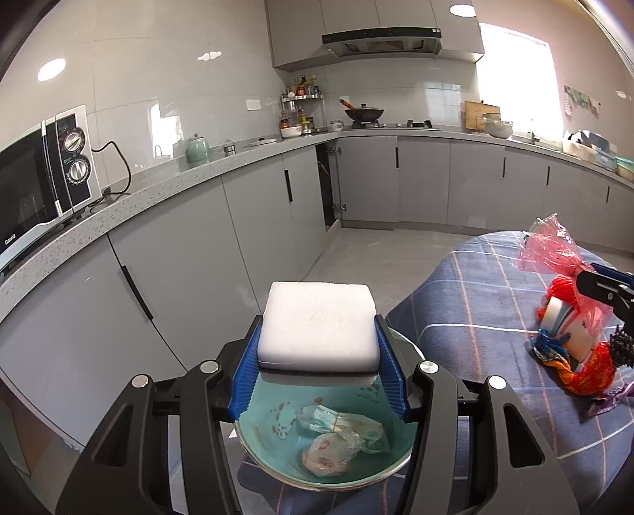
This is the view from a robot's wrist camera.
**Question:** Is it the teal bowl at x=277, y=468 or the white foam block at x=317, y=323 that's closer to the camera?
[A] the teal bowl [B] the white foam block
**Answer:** [B] the white foam block

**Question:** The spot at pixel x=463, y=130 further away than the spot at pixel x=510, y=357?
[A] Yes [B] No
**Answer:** [A] Yes

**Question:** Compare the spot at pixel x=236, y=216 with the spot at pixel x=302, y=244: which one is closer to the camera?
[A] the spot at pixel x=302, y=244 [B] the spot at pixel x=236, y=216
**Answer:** [B] the spot at pixel x=236, y=216

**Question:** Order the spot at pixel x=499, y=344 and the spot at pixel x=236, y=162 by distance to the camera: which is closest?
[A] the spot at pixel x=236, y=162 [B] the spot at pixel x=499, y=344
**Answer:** [B] the spot at pixel x=499, y=344

